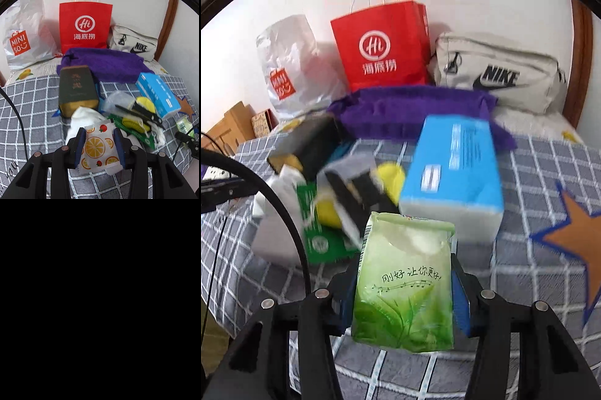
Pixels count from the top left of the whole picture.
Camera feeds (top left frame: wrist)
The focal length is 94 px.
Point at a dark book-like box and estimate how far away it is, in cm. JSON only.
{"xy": [77, 88], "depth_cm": 17.8}
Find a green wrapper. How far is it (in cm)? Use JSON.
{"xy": [134, 131], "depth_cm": 17.9}
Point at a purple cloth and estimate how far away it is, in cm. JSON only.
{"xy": [105, 63], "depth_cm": 35.9}
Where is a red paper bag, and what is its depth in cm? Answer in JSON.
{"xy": [85, 26], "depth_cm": 29.2}
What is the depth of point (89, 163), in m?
0.091
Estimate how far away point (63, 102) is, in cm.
15.9
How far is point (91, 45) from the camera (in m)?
0.379
